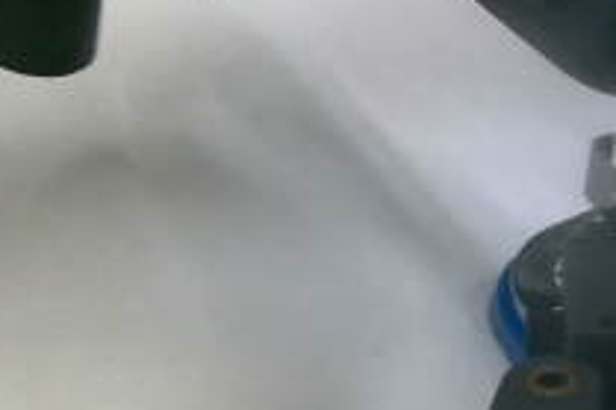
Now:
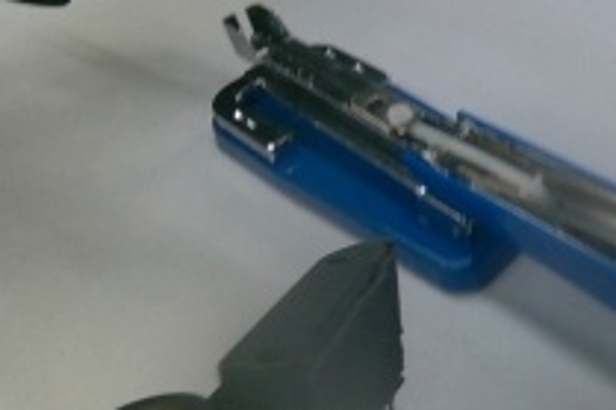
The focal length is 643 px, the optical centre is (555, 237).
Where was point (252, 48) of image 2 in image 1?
out of view
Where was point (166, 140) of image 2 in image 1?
[412, 274]
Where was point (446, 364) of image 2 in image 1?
out of view
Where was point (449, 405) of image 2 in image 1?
out of view
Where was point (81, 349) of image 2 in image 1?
out of view
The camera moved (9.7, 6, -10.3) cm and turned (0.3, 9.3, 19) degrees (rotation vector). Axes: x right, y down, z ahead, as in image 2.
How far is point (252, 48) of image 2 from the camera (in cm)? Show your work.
Same point in image 1: out of view, so can't triangulate
Estimated depth ≈ 22.2 cm
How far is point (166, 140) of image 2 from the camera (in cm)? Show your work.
Same point in image 1: (412, 274)
Lens distortion: small
With the camera's turn undone = (412, 274) rotated by (-0.3, -9.3, -19) degrees = (321, 344)
Disparity in y = 344 − 140 = 204 px
Pixels from centre = 344 − 237 = 107 px
Depth = (focal length × move down − pixels from centre × move ahead) / disparity = (643 × 6 − 107 × (-10.3)) / 204 = (3858 − (-1102.1)) / 204 = 4960.1 / 204 = 24.3 cm
